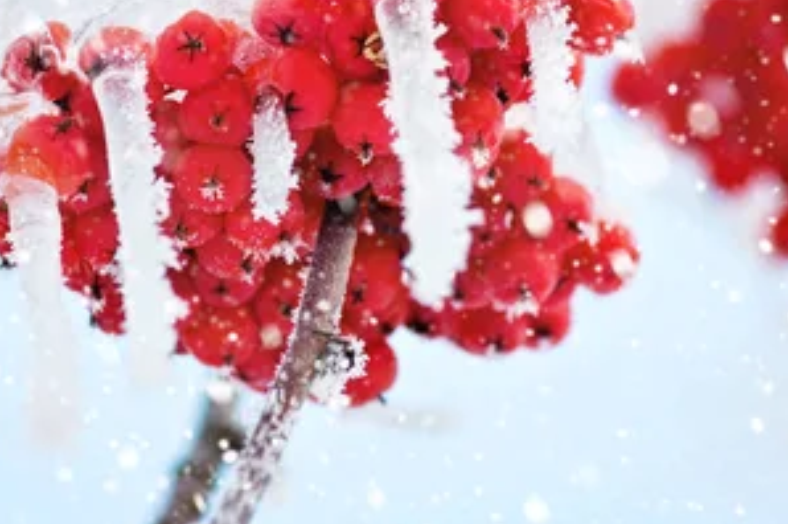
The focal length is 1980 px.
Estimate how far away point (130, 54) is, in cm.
22.9
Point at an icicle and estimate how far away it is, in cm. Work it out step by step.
Position in the image: (138, 218)
Edges: (122, 67), (154, 382)
Apparent size = √((154 − 122)² + (382 − 67)²) = 317 px
Real size ≈ 3.6 cm
Depth = focal length × real size / apparent size = 1980 × 3.6 / 317 = 22.5 cm
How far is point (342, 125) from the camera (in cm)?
22.7
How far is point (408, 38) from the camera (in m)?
0.223
